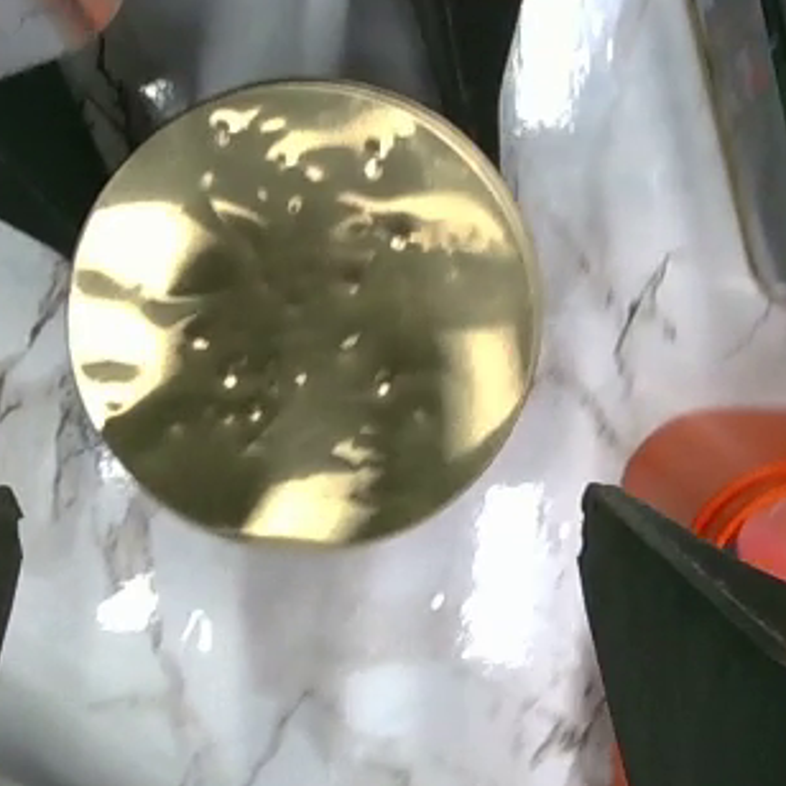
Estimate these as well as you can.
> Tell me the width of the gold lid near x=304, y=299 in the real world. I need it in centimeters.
around 8.0 cm
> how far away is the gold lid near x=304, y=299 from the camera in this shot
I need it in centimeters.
around 17.0 cm
